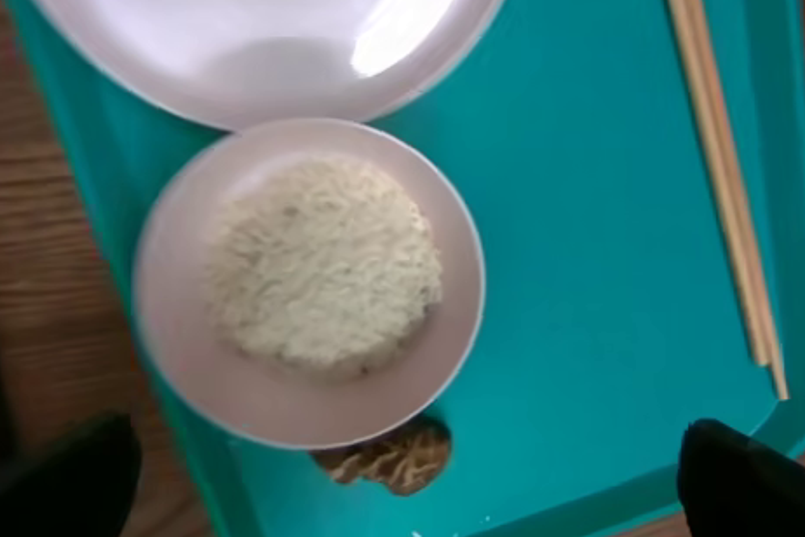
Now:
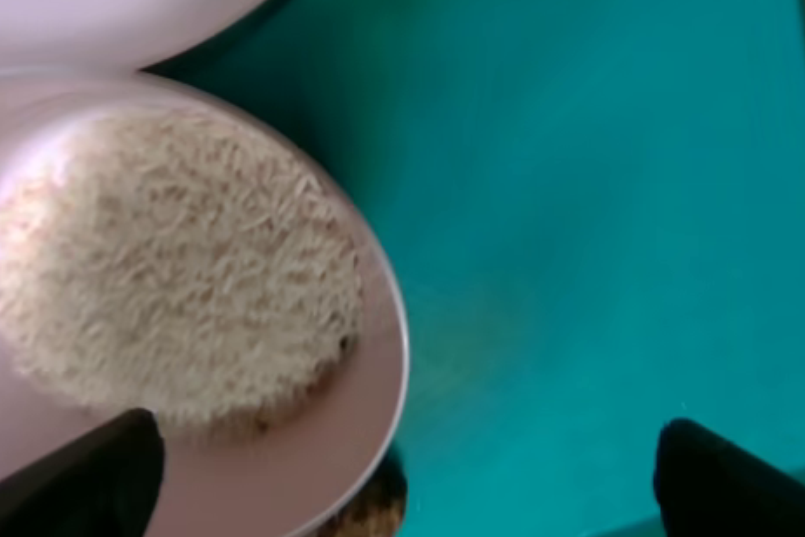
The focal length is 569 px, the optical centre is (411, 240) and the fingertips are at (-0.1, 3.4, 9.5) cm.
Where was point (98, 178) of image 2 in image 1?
[284, 196]
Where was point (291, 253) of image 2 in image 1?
[400, 248]
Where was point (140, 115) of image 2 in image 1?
[316, 158]
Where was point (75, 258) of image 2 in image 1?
[263, 245]
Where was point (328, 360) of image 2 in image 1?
[417, 320]
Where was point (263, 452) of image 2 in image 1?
[366, 385]
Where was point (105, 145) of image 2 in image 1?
[292, 175]
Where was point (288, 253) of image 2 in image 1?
[398, 248]
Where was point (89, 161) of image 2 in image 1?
[280, 185]
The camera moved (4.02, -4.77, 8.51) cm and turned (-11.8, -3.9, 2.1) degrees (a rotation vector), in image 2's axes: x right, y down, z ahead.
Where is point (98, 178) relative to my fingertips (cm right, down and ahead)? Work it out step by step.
In image 1: (284, 196)
Lens distortion: small
Corrected for the turn = (284, 196) rotated by (11.8, 3.9, -2.1) degrees = (317, 80)
Shift in x = 317 - 98 = 219 px
Pixels from centre = 317 - 411 = -94 px
Depth = (focal length * move right - pixels from centre * move ahead) / shift = (569 * 4.02 - (-94) * 8.51) / 219 = (2287.38 - (-799.94)) / 219 = 3087.32 / 219 = 14.1 cm
Right of the camera = (x - centre x) * depth / focal length = (98 - 411) * 14.1 / 569 = -7.8 cm
Down from the camera = (y - centre y) * depth / focal length = (178 - 240) * 14.1 / 569 = -1.5 cm
From the fingertips = (right, down, depth) - fingertips = (-7.8, -1.5, 14.1) - (-0.1, 3.4, 9.5) = (-7.7, -4.9, 4.6) cm
Between the fingers? no
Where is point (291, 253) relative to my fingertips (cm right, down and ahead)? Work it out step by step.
In image 1: (400, 248)
Lens distortion: small
Corrected for the turn = (400, 248) rotated by (11.8, 3.9, -2.1) degrees = (437, 129)
Shift in x = 437 - 291 = 146 px
Pixels from centre = 437 - 411 = 26 px
Depth = (focal length * move right - pixels from centre * move ahead) / shift = (569 * 4.02 - 26 * 8.51) / 146 = (2287.38 - 221.26) / 146 = 2066.12 / 146 = 14.2 cm
Right of the camera = (x - centre x) * depth / focal length = (291 - 411) * 14.2 / 569 = -3.0 cm
Down from the camera = (y - centre y) * depth / focal length = (253 - 240) * 14.2 / 569 = 0.3 cm
From the fingertips = (right, down, depth) - fingertips = (-3.0, 0.3, 14.2) - (-0.1, 3.4, 9.5) = (-2.9, -3.1, 4.7) cm
Between the fingers? no
